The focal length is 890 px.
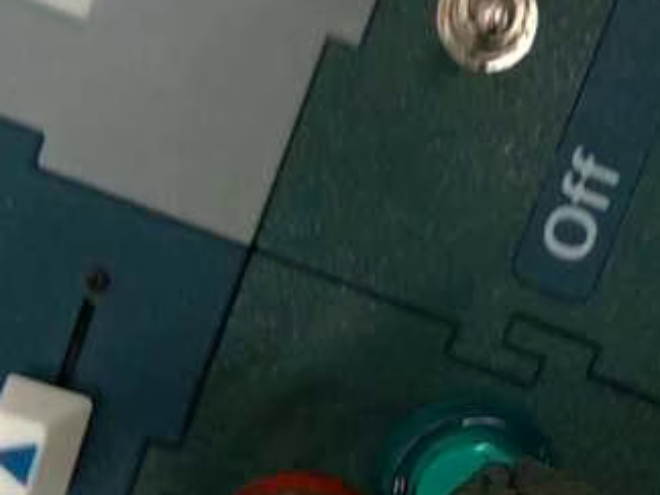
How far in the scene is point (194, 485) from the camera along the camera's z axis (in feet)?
0.513

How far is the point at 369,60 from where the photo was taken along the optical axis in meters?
0.151

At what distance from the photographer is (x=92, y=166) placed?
0.155m

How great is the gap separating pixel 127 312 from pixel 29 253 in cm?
1.8

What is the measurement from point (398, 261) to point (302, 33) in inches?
1.60

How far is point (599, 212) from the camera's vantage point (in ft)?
0.493

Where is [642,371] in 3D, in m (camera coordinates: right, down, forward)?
(0.056, 0.022, 0.151)

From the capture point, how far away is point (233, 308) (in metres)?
0.154

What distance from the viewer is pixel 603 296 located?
0.151 m

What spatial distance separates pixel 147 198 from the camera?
154 millimetres

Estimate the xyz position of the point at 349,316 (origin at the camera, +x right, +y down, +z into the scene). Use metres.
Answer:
(0.004, 0.012, 0.153)

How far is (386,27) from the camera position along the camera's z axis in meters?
0.151

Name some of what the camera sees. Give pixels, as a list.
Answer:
- green button (457, 457)

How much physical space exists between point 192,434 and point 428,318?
4.6 cm
